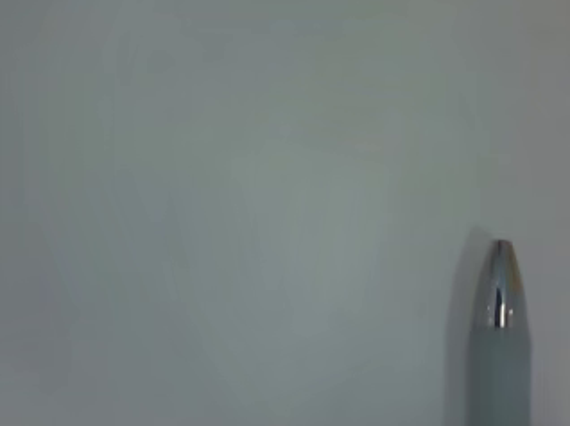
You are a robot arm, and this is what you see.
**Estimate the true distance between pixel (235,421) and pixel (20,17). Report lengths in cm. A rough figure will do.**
9

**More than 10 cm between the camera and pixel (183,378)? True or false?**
true

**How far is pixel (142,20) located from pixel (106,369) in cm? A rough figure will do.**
7

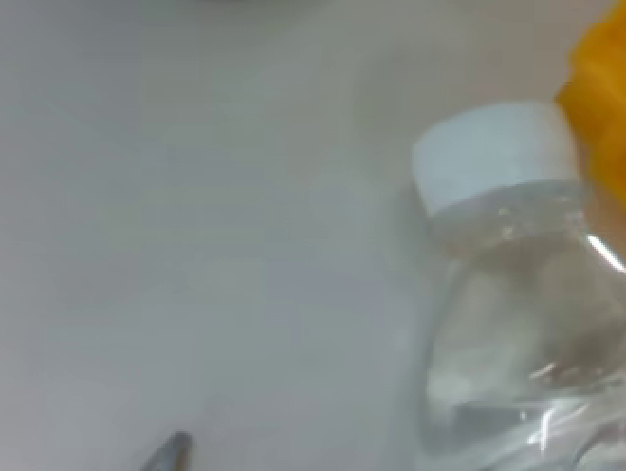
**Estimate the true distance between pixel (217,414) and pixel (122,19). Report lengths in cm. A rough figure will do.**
9

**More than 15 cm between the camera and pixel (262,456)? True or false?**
true

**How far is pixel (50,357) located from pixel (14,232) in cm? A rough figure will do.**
3

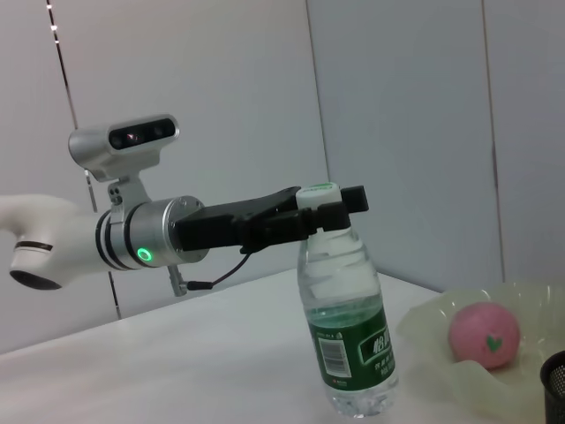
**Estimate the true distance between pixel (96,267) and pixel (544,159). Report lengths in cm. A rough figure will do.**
45

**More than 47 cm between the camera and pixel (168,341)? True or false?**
true

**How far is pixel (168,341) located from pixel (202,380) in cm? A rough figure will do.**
14

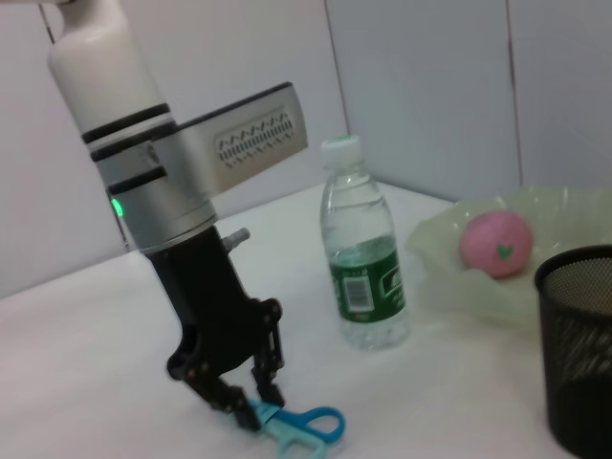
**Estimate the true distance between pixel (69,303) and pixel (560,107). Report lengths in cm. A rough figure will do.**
61

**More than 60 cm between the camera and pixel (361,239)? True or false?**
false

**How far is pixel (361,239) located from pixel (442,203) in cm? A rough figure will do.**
37

